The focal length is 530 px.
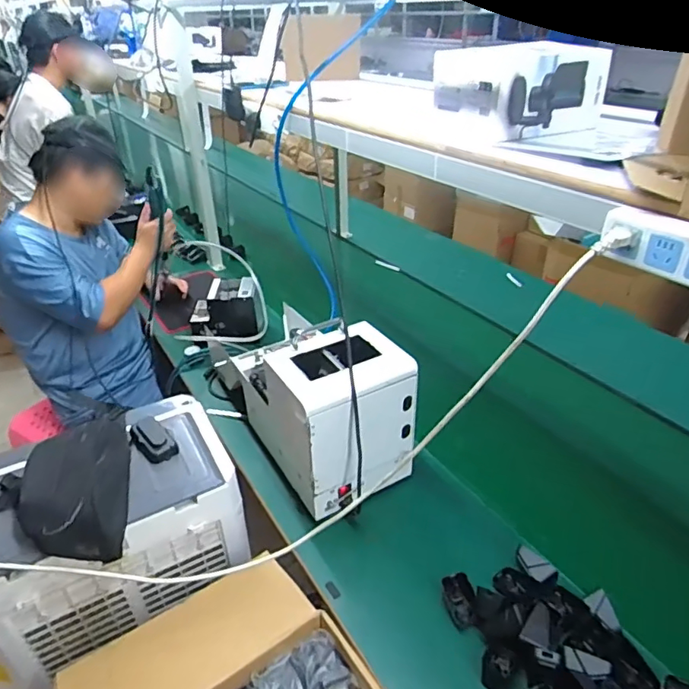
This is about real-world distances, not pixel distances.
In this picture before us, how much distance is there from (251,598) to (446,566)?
39.0cm

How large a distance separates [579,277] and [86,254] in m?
2.27

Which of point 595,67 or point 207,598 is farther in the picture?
point 207,598

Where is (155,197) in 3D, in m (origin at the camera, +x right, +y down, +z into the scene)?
(-0.569, -0.443, 1.584)

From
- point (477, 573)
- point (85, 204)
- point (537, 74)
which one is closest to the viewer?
point (537, 74)

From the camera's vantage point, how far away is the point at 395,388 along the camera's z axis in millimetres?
913

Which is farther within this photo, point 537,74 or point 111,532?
point 111,532

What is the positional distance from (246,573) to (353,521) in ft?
0.91

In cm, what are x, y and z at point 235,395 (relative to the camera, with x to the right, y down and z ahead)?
(-28.7, 13.5, 138.3)

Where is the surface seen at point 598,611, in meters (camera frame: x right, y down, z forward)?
(0.423, 0.446, 0.878)

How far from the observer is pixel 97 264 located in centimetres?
171.7

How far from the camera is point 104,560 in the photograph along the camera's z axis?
0.84 metres

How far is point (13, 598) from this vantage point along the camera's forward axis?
801mm

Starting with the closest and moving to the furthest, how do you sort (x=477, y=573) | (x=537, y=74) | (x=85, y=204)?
(x=537, y=74) → (x=477, y=573) → (x=85, y=204)

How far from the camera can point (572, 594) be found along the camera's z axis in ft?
2.98

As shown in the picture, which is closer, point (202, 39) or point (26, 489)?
point (26, 489)

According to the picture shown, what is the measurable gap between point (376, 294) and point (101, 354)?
1.15 meters

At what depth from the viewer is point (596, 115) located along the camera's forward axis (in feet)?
2.81

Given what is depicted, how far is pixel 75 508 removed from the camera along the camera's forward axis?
80.8 centimetres

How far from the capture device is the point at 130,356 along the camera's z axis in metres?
1.81

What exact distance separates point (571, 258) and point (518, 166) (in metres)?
2.18

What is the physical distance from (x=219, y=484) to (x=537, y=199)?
0.68 metres

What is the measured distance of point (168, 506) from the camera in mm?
888
